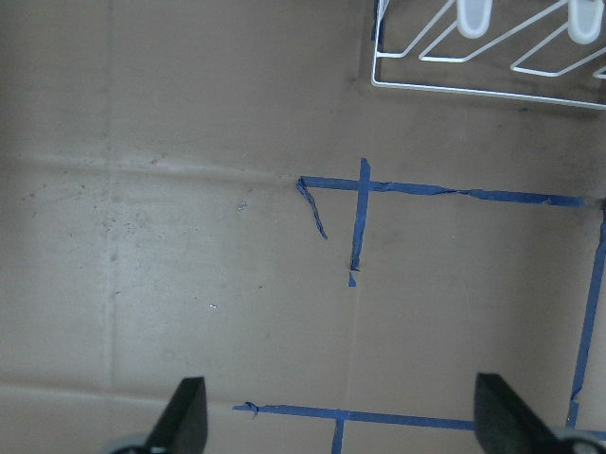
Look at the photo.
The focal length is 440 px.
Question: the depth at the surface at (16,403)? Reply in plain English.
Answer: Maybe 471 mm.

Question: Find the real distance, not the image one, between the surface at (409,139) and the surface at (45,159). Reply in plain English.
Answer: Looks like 358 mm.

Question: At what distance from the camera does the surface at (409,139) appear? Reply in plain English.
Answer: It's about 424 mm away.

